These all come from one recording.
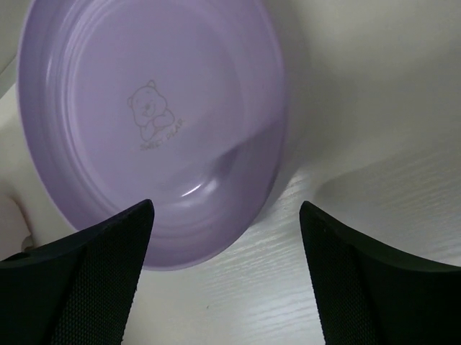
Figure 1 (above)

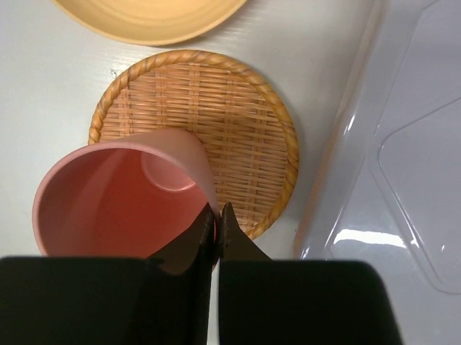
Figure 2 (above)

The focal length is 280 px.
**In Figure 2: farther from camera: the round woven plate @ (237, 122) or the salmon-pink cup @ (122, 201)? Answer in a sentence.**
That's the round woven plate.

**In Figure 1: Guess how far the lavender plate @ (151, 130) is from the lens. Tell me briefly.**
About 189 mm.

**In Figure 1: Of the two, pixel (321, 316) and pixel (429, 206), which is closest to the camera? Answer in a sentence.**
The closer one is pixel (321, 316).

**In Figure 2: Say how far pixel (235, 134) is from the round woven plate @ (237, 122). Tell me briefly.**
Roughly 11 mm.

